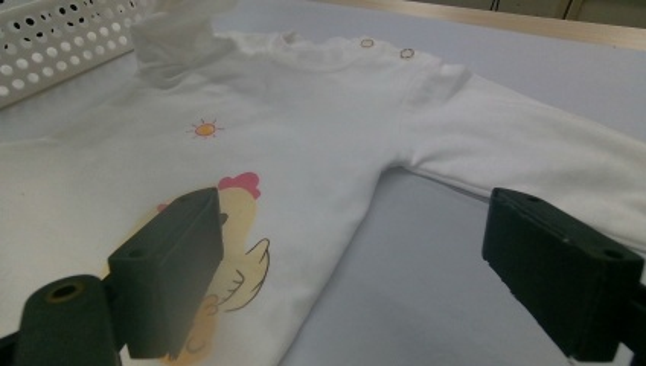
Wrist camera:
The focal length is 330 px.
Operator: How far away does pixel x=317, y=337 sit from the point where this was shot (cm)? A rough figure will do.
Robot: 15 centimeters.
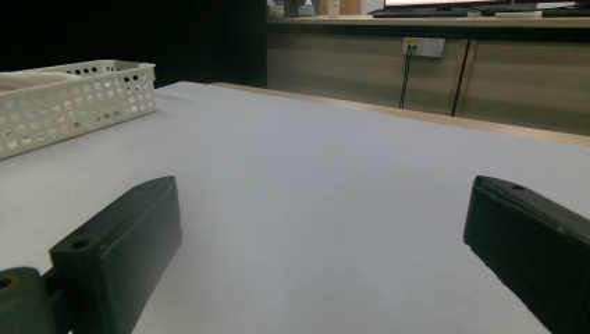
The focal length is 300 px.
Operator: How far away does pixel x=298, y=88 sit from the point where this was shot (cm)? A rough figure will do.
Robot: 171 centimeters.
